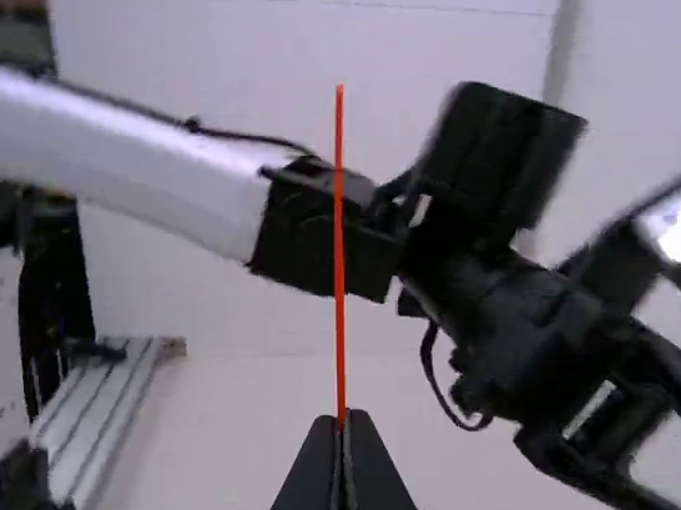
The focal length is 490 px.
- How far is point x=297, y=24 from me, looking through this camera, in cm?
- 74.0 centimetres.
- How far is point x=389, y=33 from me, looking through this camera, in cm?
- 76.2 centimetres.
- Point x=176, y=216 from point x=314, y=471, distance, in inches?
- 8.4 inches.
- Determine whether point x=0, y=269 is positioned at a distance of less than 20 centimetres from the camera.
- No.
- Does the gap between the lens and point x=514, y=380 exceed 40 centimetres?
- No.
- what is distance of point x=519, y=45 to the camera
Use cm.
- 79.3 centimetres.
